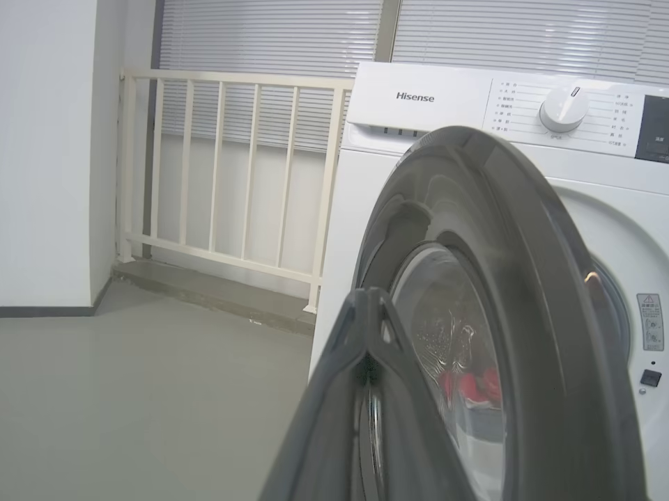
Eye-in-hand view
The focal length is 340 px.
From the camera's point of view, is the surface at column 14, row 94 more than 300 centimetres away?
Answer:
Nope.
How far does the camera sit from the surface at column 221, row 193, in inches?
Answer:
55.4 inches.
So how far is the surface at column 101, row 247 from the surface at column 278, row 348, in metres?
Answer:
0.863 metres.
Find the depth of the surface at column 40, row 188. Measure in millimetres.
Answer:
1272 millimetres.
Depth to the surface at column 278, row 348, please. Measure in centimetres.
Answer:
124.8 centimetres.
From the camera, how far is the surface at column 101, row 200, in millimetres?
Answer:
1401 millimetres.
